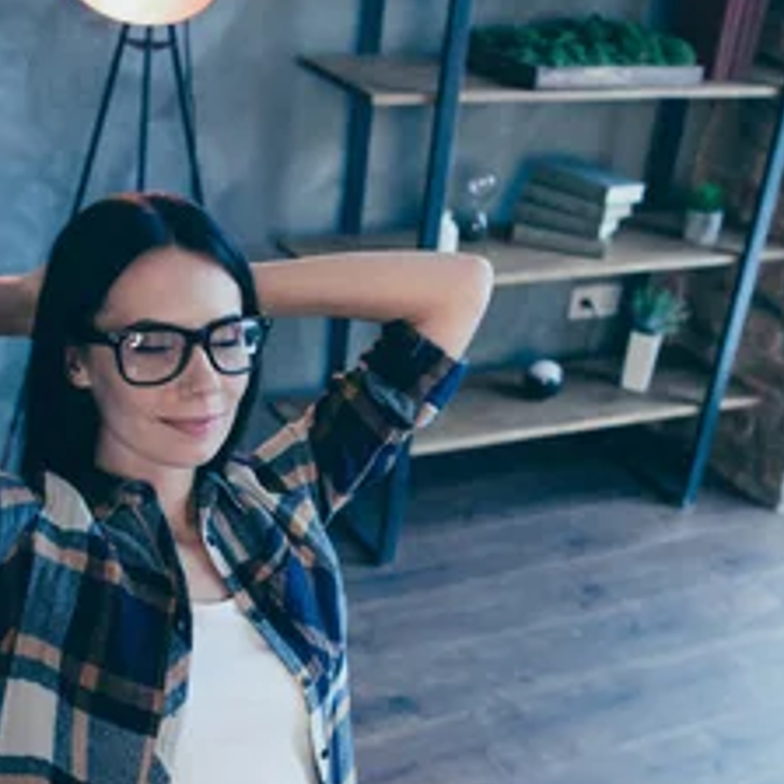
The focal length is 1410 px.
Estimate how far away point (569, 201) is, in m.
3.479
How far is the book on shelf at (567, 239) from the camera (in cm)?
347.9
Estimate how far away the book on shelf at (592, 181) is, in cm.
345.9
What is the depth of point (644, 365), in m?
3.770
